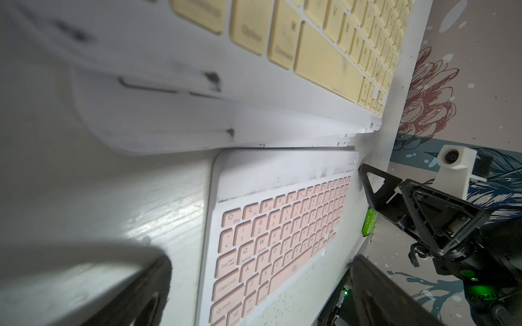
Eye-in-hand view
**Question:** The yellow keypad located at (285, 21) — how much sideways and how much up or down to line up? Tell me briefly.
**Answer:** 1.0 cm to the right and 10.1 cm up, roughly.

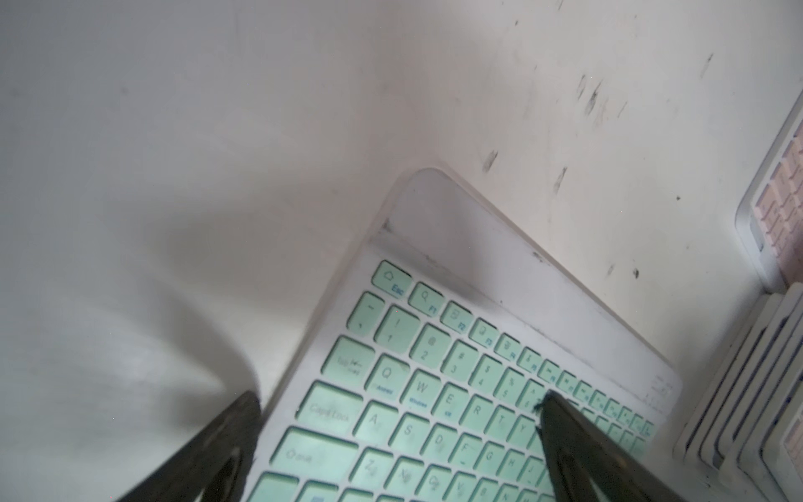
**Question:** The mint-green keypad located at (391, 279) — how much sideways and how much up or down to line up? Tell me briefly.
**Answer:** 0.3 cm to the left and 3.1 cm up, roughly.

